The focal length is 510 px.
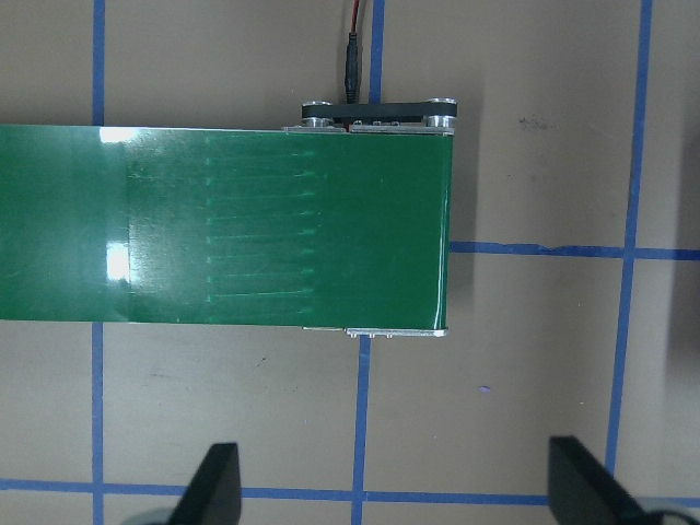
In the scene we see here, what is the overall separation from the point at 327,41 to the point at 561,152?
232 mm

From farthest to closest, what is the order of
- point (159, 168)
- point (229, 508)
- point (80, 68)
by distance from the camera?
point (80, 68) > point (159, 168) > point (229, 508)

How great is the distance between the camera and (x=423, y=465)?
480 millimetres

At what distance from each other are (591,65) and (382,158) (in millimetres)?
223

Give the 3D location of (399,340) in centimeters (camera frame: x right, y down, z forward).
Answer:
(4.2, 7.3, 46.9)

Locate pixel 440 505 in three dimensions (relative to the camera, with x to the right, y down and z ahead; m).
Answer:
(0.082, 0.234, 0.484)

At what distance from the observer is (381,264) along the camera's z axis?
39.2 centimetres

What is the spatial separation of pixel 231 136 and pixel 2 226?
18.8 centimetres

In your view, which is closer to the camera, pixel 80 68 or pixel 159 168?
pixel 159 168

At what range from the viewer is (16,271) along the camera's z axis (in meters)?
0.388

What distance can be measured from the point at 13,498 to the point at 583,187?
1.990 feet

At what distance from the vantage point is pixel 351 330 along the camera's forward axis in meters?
0.398

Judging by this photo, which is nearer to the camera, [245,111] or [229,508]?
[229,508]

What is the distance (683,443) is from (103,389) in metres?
0.551

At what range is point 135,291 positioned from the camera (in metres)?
0.391

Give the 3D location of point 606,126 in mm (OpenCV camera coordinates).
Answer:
(227, -122, 455)

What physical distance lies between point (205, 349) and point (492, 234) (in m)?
0.284

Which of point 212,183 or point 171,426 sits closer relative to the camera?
point 212,183

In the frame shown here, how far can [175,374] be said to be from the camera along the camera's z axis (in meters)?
0.468

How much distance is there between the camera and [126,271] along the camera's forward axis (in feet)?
1.280

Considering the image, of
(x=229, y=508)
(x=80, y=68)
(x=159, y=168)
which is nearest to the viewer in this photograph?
(x=229, y=508)

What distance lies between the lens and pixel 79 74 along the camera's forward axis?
0.443 metres

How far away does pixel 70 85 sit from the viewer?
1.455 ft
